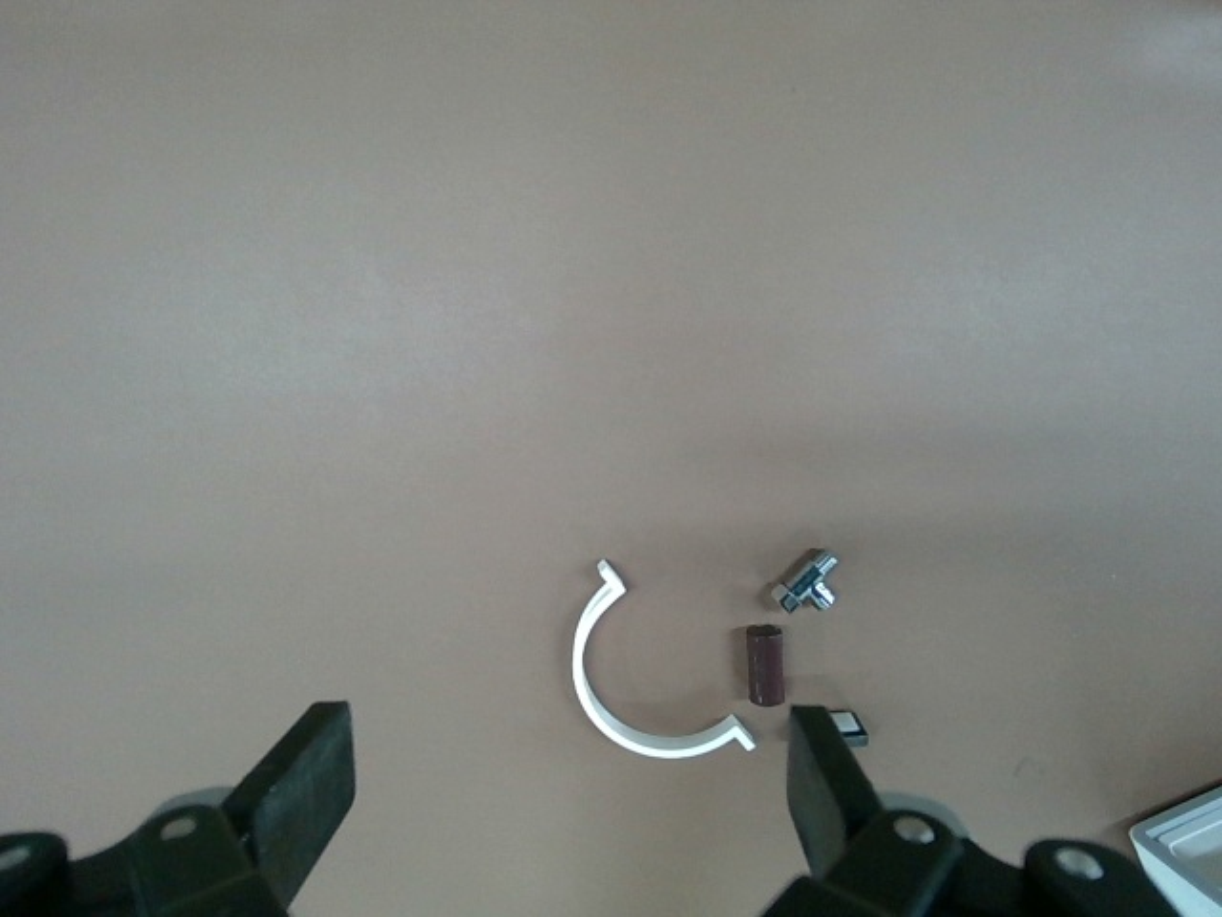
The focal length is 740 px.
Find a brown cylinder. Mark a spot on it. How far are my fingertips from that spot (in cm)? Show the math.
Where the fingertips would meet: at (570, 746), depth ≈ 16.4 cm
Brown cylinder: at (766, 640), depth ≈ 59.9 cm
Ahead = object depth - fingertip depth = 59.9 - 16.4 = 43.5 cm
Right of the fingertips ≈ 13.1 cm
Down from the fingertips ≈ 7.9 cm
Total distance = √(ahead² + right² + down²) = √(43.5² + 13.1² + 7.9²) = 46.1 cm
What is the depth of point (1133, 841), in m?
0.63
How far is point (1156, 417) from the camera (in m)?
0.61
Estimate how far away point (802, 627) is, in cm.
62.5
